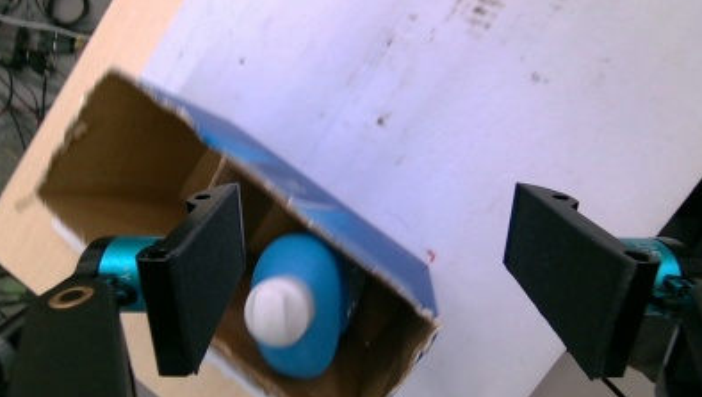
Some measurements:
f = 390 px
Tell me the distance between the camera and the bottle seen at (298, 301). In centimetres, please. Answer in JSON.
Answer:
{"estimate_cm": 18.5}
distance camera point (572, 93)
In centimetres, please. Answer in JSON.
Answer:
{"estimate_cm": 34.8}
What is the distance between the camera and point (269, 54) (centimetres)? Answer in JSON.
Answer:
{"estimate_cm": 38.7}
